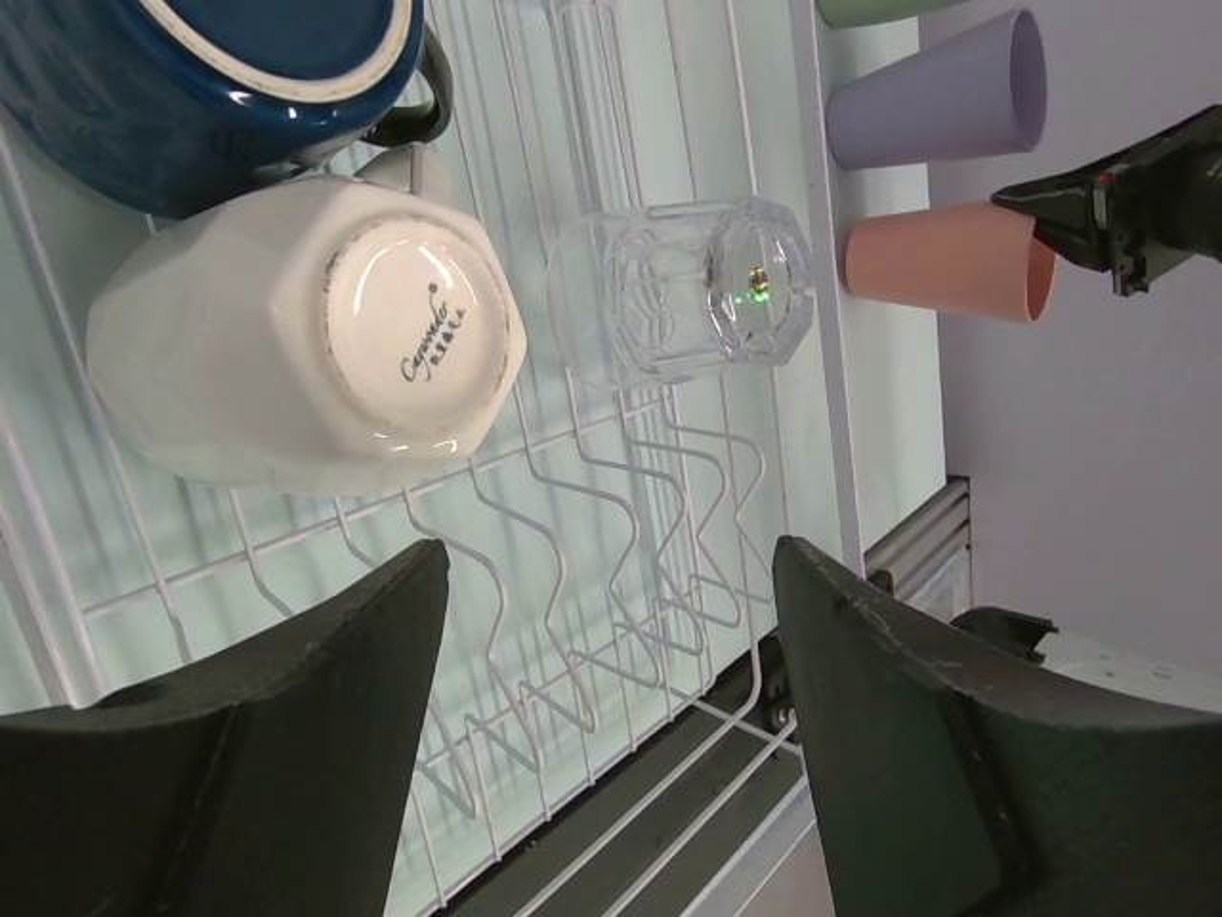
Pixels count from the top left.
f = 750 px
- the white mug at 316,335 real width: 7 cm
- the blue mug at 180,106 camera distance: 16 cm
- distance camera to the white mug at 316,335: 15 cm
